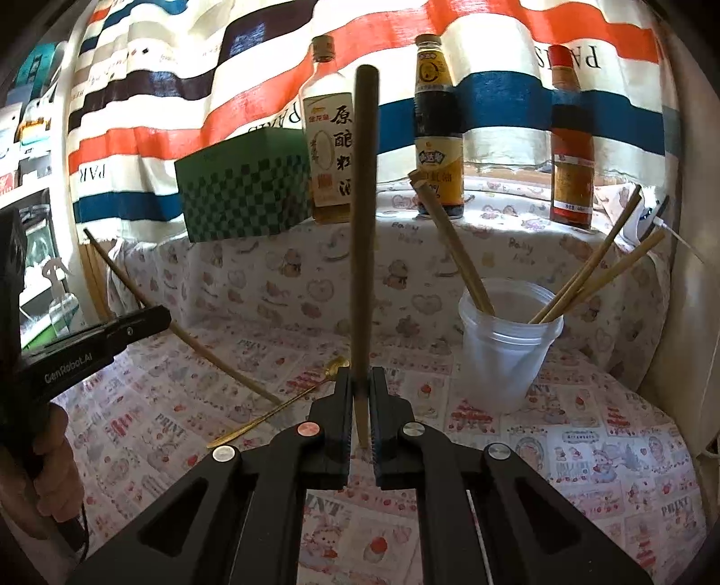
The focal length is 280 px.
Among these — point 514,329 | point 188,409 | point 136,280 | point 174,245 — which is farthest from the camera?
point 136,280

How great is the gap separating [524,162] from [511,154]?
0.02 metres

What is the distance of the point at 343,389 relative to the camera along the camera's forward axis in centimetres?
10.0

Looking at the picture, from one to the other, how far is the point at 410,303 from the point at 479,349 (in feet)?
0.43

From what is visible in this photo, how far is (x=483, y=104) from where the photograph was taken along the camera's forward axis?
8.18 inches

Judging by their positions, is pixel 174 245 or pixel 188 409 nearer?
pixel 188 409

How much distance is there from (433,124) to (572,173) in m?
0.18

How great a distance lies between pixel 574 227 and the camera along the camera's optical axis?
0.26m

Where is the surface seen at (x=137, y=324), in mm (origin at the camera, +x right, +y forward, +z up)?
(-147, 138, -14)

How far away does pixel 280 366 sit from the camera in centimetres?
31.6

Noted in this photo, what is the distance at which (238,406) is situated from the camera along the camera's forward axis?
25.6 cm

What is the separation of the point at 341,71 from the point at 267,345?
1.249 feet

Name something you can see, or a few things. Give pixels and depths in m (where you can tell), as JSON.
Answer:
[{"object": "worktop", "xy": [585, 455]}, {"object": "red-capped sauce bottle", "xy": [572, 149], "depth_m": 0.219}, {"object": "clear plastic cup", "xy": [509, 342]}]

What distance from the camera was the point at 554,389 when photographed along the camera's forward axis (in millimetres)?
233

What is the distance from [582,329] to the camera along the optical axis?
0.27m

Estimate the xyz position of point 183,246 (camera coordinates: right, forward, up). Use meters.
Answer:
(-0.301, 0.395, 0.097)

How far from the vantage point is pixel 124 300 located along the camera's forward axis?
0.48 m

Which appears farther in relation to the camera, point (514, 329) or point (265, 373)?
point (265, 373)
